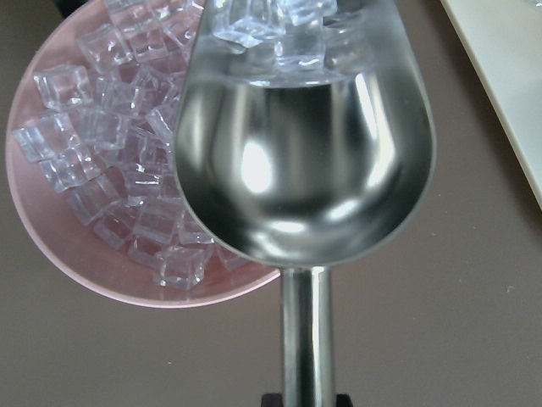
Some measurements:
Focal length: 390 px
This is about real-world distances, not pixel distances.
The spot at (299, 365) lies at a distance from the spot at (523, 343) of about 24.0 cm.
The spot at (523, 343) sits 26.9 cm from the camera.
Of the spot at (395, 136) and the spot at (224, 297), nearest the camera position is the spot at (395, 136).
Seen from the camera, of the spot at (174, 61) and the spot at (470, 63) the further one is the spot at (470, 63).
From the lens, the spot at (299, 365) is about 10.5 cm away.
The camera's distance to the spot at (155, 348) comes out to 28.3 cm.
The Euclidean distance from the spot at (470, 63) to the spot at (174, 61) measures 23.5 cm.
